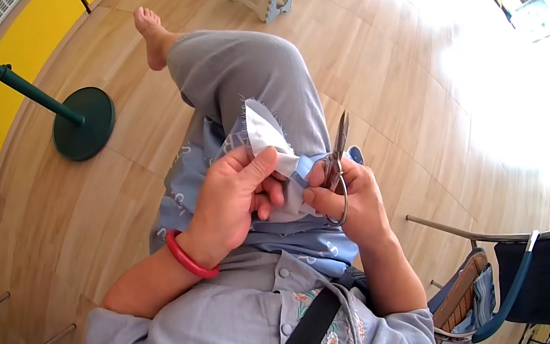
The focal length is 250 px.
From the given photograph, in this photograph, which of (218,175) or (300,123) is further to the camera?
(300,123)

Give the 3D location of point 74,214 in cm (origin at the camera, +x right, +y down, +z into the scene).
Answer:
(-77.0, 15.1, 70.3)

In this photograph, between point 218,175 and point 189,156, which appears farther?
point 189,156

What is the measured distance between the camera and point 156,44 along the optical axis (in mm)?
473

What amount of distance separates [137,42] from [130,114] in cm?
31.8

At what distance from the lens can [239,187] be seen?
0.226 meters

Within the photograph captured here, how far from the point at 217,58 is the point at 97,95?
0.791m

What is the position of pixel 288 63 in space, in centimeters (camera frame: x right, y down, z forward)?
(1.8, -12.9, 27.3)

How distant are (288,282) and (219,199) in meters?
0.136

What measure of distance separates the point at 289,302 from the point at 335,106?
0.900m

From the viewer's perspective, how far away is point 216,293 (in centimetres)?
23.1

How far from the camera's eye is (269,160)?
0.775 ft

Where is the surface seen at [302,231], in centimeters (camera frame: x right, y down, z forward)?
(3.8, 7.8, 31.9)

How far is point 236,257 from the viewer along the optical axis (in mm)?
293

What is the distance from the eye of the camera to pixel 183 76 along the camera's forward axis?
33.1 cm

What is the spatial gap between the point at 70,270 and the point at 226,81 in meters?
0.973

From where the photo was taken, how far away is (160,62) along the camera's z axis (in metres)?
0.492

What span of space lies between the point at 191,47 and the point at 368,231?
351 millimetres

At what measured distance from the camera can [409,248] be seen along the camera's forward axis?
1020 millimetres

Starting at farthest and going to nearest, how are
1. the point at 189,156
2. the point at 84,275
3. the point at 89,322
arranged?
the point at 84,275
the point at 189,156
the point at 89,322

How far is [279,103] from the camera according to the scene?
0.930 feet

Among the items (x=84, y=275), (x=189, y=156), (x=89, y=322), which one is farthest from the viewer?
(x=84, y=275)

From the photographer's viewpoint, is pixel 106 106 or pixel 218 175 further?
pixel 106 106
